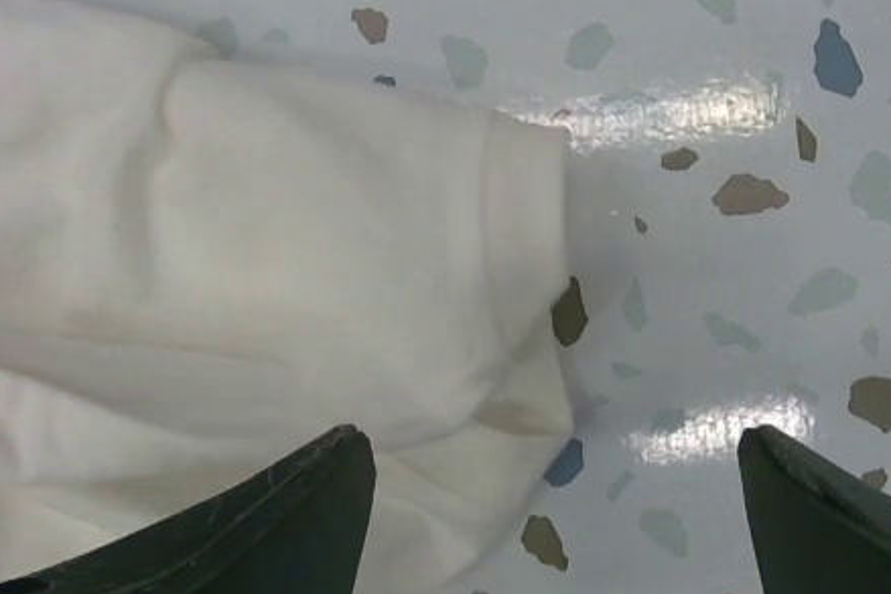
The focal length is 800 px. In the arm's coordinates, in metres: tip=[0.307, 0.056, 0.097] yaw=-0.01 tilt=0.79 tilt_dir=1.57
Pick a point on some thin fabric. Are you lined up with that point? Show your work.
Thin fabric: pixel (181, 260)
Going straight down, the gripper lands at: (559, 385)
Offset right in the picture ~ -0.103 m
Offset up in the picture ~ 0.036 m
Picture right, in the arm's axes = (cos(yaw), sin(yaw)) = (cos(-0.01), sin(-0.01)) = (1.000, -0.010)
Picture up, in the arm's axes = (-sin(yaw), cos(yaw)) = (0.010, 1.000)
Move = offset right * picture right + offset up * picture up = -0.103 * (1.000, -0.010) + 0.036 * (0.010, 1.000) = (-0.103, 0.037) m
Goal = tip + move = (0.307, 0.056) + (-0.103, 0.037) = (0.204, 0.093) m
Distance to move = sqrt((-0.103)**2 + 0.037**2) = 0.109 m
Lined up (within 0.02 m)? 0.109 >= 0.02, so no
